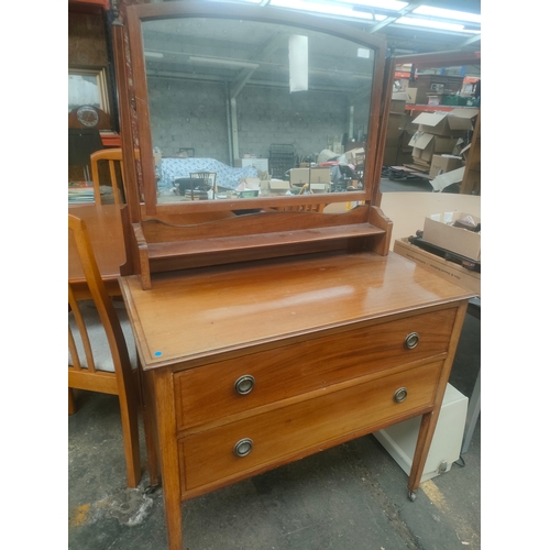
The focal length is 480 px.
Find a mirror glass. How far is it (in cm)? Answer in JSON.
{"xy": [254, 108], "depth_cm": 147.2}
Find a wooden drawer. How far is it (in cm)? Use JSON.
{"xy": [306, 366], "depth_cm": 134.6}
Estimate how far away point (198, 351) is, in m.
1.164
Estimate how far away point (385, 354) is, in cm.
146.0
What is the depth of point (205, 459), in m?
1.329
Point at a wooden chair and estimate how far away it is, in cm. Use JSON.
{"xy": [103, 351], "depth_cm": 179.9}
